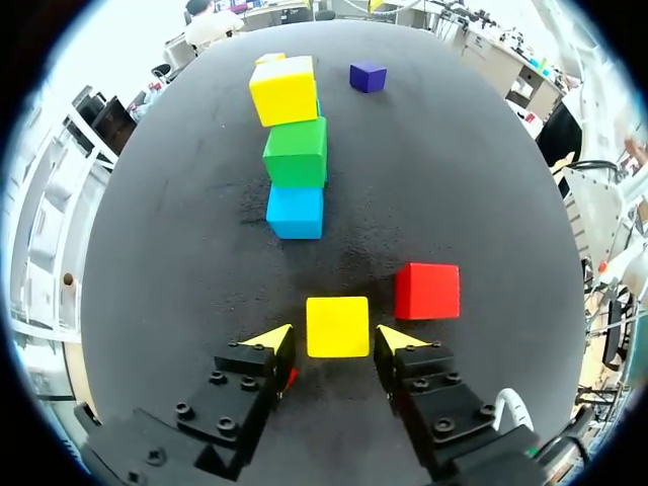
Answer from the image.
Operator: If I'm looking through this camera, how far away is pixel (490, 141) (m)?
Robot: 0.181 meters
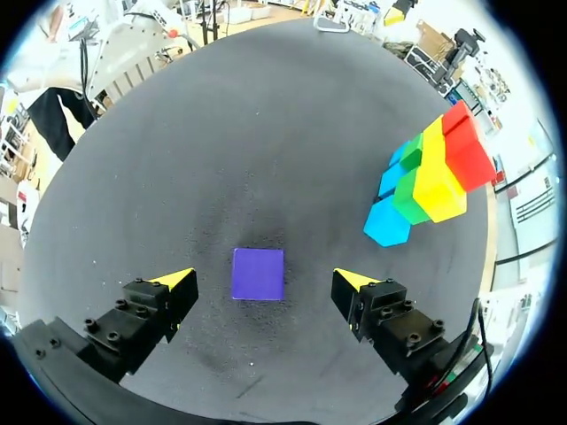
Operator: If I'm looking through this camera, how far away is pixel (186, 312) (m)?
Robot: 0.083 meters
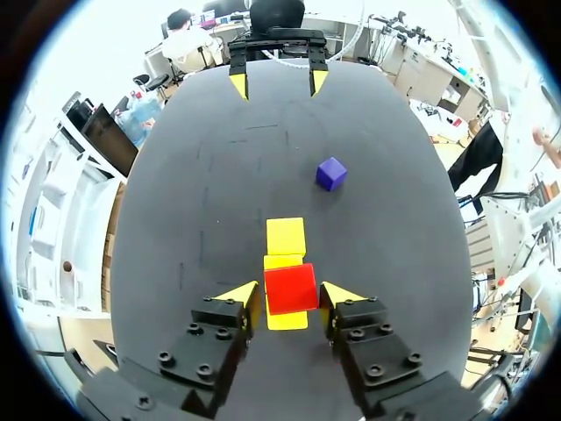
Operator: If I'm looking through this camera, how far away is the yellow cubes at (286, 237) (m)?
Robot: 0.148 meters
